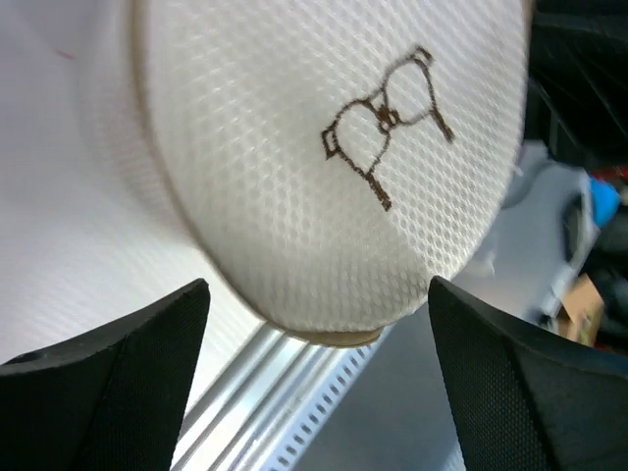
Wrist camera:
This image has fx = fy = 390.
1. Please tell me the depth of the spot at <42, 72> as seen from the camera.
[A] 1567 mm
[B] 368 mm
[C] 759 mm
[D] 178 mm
[D]
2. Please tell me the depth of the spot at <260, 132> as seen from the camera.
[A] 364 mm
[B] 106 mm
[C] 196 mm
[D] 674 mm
[B]
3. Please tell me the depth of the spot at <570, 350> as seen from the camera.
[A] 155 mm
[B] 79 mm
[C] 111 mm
[B]
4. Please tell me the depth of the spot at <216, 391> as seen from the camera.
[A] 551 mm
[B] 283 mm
[B]
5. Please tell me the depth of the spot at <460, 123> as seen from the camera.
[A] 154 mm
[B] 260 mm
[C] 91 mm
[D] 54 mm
[A]
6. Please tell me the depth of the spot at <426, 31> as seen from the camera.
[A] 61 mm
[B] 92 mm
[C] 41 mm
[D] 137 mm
[D]
